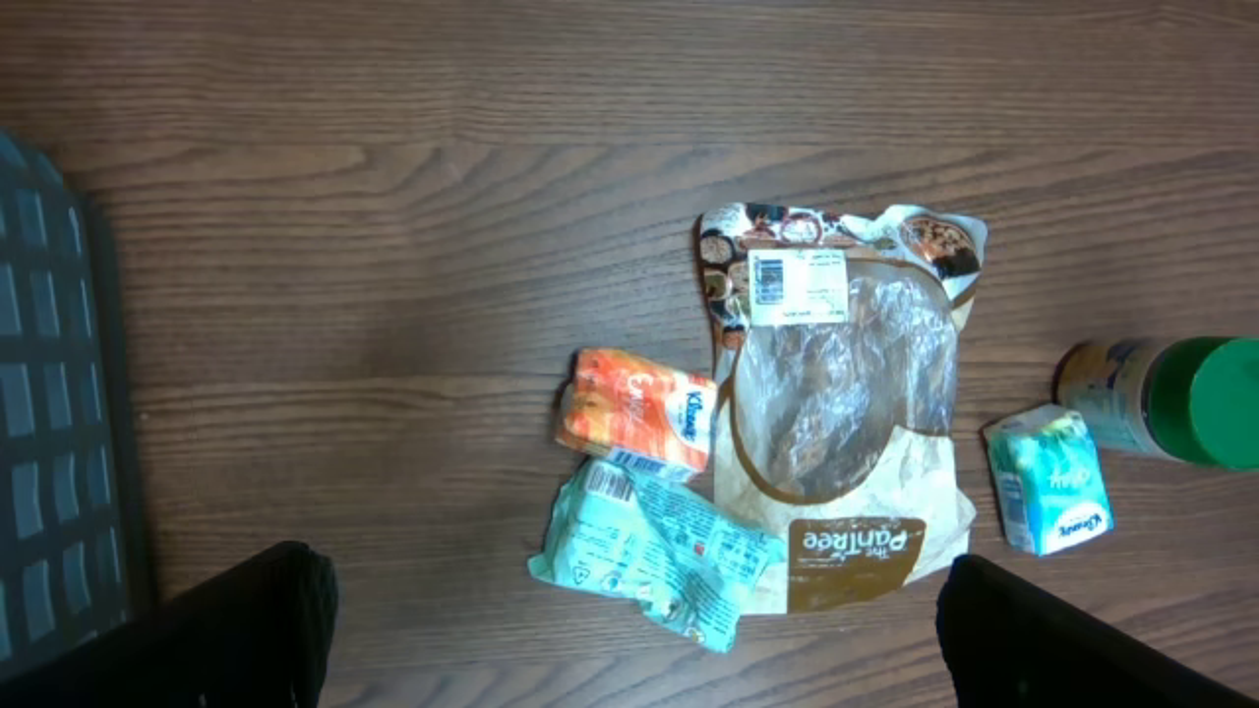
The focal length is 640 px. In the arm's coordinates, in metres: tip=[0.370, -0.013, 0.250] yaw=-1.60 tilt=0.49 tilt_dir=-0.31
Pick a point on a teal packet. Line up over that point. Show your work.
Teal packet: at (644, 547)
Spot straight below the gripper: (565, 430)
Error right in the picture ≈ 0.043 m
Error up in the picture ≈ -0.064 m
Picture right, in the arm's axes = (cos(yaw), sin(yaw)) = (cos(-1.60), sin(-1.60)) = (-0.029, -1.000)
Picture up, in the arm's axes = (-sin(yaw), cos(yaw)) = (1.000, -0.029)
Move = error right × picture right + error up × picture up = 0.043 × (-0.029, -1.000) + (-0.064) × (1.000, -0.029) = (-0.065, -0.041) m
New position = tip + move = (0.370, -0.013) + (-0.065, -0.041) = (0.305, -0.054) m
Length of the move = √((-0.065)² + (-0.041)²) = 0.077 m
Lined up to begin with (within 0.02 m)? 0.077 ≥ 0.02, so no
